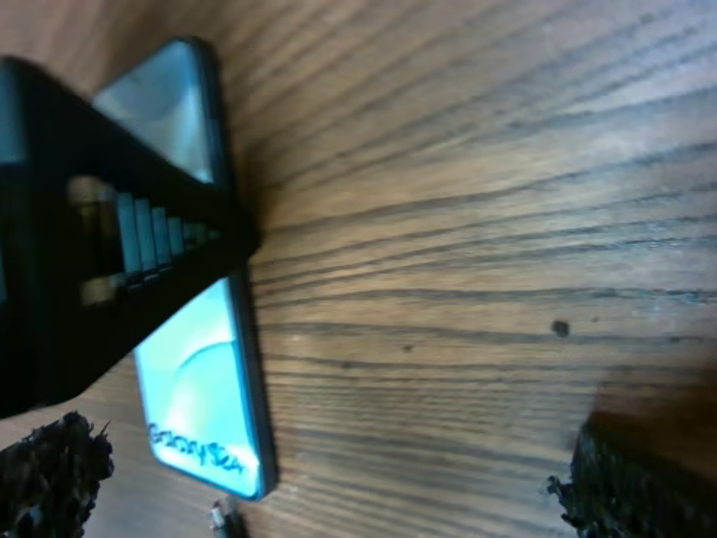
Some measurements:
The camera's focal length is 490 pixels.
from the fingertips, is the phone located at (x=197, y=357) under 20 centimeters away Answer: yep
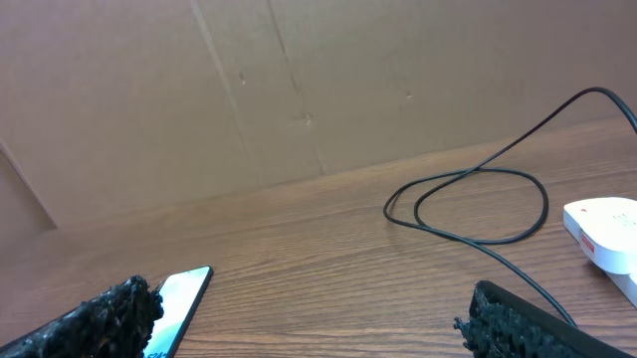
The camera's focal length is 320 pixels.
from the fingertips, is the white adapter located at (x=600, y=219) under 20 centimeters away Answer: nope
